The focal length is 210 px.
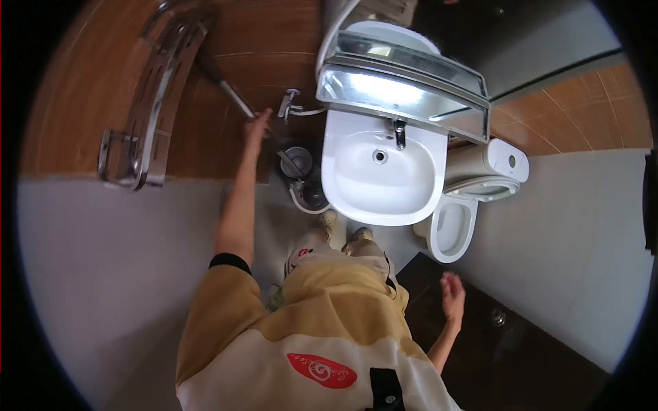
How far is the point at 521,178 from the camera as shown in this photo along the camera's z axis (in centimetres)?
69.7

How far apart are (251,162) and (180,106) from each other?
25.5 cm

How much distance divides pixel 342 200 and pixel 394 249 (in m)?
0.96

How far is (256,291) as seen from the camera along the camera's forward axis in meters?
0.28

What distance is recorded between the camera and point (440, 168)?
67.3 centimetres

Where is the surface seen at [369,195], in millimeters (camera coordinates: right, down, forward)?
(105, -21, 727)

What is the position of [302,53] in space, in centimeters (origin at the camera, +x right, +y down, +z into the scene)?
(-9.0, -36.7, 42.2)

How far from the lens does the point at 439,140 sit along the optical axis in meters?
0.68

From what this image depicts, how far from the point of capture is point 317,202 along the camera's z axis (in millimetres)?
1330

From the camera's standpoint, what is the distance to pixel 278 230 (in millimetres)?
1306

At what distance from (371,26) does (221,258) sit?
2.869 ft

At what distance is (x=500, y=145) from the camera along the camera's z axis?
67.7 centimetres

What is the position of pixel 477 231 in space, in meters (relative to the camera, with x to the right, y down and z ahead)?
(0.837, 0.180, 1.063)

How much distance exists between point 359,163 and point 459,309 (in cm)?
59.9

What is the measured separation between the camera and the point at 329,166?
65.1cm

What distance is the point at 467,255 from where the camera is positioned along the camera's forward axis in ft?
3.48

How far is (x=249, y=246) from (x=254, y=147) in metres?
0.24

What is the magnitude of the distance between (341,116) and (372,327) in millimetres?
581
